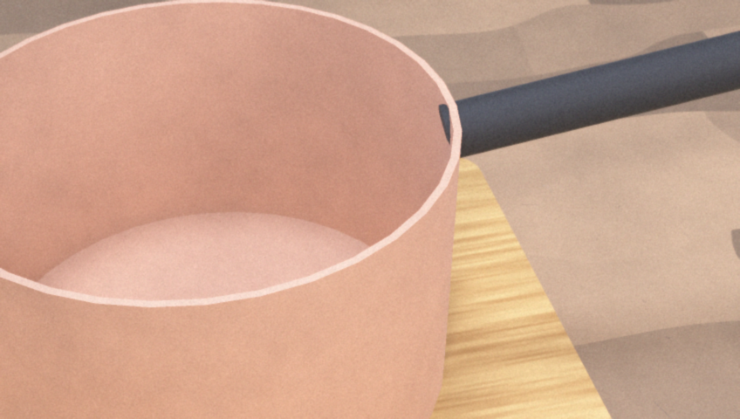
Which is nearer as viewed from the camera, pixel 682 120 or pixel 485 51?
pixel 682 120

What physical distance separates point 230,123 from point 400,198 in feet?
0.291

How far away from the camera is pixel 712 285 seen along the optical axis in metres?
0.603

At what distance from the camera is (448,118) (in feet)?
1.661

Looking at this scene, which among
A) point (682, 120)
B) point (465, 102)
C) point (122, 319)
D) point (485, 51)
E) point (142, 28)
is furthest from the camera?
point (485, 51)

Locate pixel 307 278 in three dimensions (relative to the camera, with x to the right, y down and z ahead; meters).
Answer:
(-0.020, 0.022, 0.429)

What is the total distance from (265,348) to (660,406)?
0.188m

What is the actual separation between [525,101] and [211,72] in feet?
0.518

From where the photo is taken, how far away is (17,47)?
545 millimetres

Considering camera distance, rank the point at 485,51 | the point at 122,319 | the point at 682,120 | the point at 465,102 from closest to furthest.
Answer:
the point at 122,319, the point at 465,102, the point at 682,120, the point at 485,51

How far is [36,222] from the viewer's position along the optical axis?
58.7cm

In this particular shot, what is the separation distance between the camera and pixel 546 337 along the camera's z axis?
22.63 inches

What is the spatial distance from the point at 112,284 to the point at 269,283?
0.070m

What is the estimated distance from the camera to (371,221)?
60.9cm

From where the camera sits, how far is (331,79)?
0.582m

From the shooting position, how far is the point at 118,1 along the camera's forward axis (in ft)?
2.675

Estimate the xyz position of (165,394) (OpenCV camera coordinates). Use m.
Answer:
(-0.068, 0.061, 0.443)

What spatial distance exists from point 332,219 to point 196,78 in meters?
0.092

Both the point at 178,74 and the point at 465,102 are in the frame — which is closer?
the point at 465,102

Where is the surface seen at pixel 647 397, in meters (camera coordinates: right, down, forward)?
(0.113, 0.077, 0.547)

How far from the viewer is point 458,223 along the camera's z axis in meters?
0.639

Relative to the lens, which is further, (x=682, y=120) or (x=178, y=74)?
(x=682, y=120)

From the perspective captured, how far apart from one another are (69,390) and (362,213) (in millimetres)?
197
